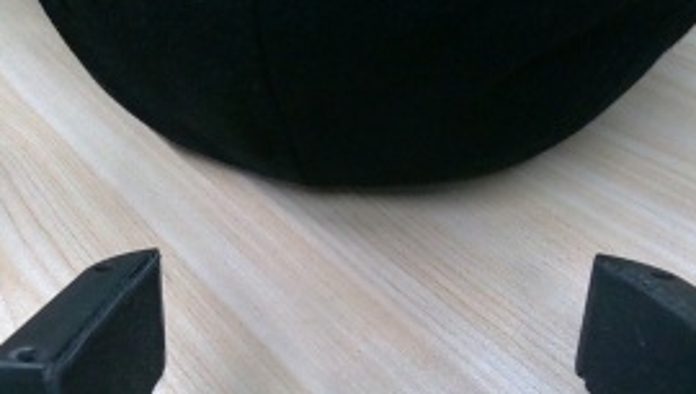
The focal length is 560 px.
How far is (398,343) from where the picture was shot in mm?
129

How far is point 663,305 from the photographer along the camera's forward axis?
76 millimetres

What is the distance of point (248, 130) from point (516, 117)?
6.3 cm

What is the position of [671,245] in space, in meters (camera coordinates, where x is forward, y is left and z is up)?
(0.143, -0.080, -0.012)

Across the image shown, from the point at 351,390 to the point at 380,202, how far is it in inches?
2.14

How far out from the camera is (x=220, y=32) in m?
0.115

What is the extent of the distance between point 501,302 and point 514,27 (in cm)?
6.2

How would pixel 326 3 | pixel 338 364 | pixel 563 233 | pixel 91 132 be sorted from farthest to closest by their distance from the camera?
pixel 91 132
pixel 563 233
pixel 338 364
pixel 326 3

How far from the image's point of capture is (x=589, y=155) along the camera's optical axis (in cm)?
16.4

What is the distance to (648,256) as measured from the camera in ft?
0.466

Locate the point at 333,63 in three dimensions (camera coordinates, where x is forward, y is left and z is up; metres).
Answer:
(0.115, 0.003, 0.027)

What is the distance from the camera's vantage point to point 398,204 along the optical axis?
0.511 ft

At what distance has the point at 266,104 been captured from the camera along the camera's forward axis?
12.6 cm

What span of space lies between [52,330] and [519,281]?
107mm

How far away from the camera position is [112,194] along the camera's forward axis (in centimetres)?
16.4

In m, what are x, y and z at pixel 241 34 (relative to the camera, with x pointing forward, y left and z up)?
(0.113, 0.021, 0.032)

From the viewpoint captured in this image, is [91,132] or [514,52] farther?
[91,132]

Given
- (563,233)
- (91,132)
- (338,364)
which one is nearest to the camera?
(338,364)

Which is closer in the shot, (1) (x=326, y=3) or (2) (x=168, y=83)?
(1) (x=326, y=3)

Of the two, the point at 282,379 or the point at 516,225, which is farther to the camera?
the point at 516,225

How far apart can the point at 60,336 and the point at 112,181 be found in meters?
0.115

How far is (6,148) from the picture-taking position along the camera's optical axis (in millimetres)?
180

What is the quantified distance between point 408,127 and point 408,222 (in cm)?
3.0
